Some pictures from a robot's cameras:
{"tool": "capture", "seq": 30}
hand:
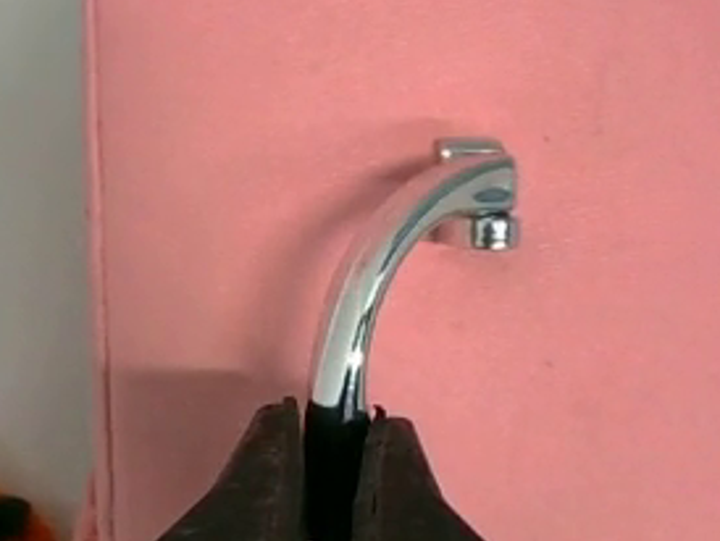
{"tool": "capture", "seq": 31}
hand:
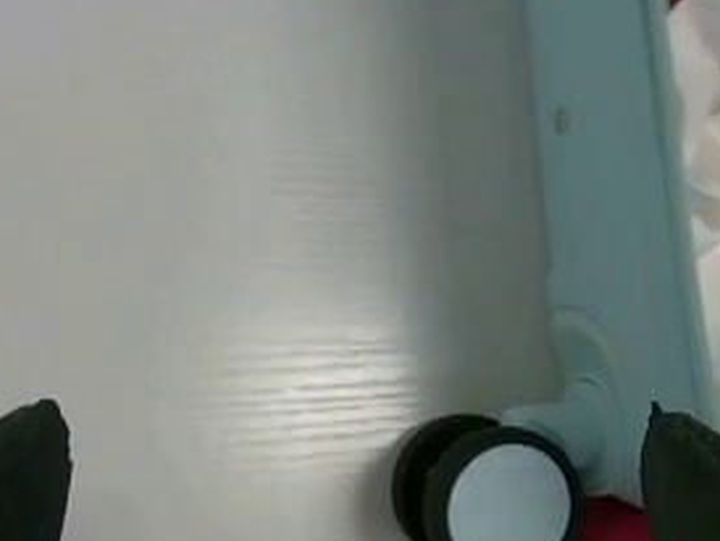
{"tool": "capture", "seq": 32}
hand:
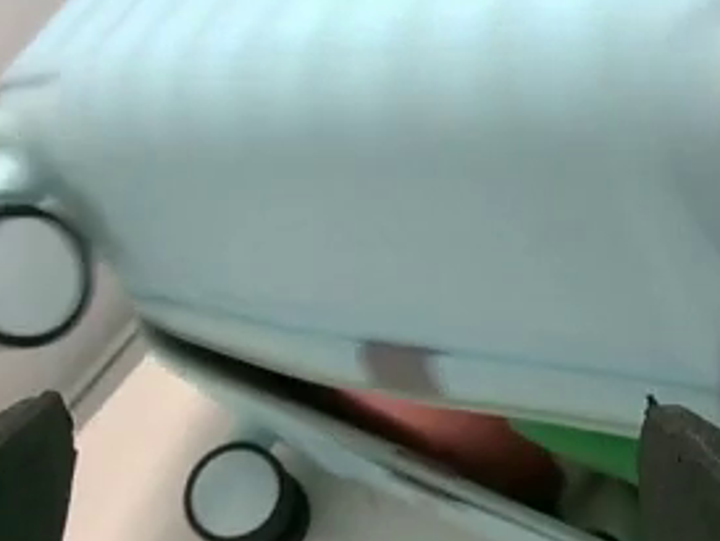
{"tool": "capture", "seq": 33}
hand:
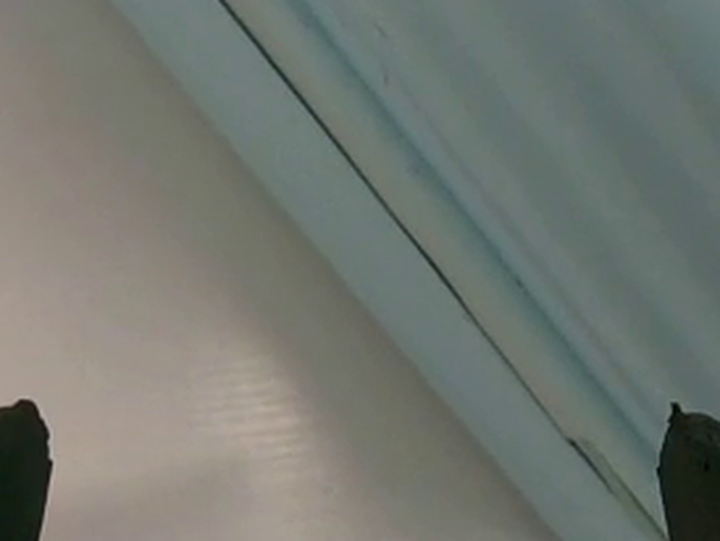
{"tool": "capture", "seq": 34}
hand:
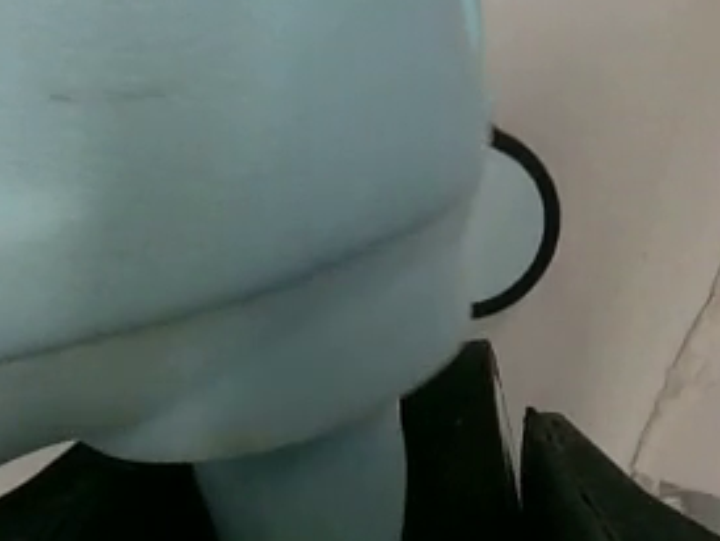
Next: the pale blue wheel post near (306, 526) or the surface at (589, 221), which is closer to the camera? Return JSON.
{"estimate": "pale blue wheel post near (306, 526)"}
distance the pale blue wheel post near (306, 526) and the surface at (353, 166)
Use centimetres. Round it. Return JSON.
{"estimate_cm": 5}
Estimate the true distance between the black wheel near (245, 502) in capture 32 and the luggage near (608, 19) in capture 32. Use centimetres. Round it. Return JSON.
{"estimate_cm": 36}
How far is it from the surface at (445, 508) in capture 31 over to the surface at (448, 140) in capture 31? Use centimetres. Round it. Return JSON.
{"estimate_cm": 15}
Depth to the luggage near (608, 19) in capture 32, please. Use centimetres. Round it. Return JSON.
{"estimate_cm": 22}
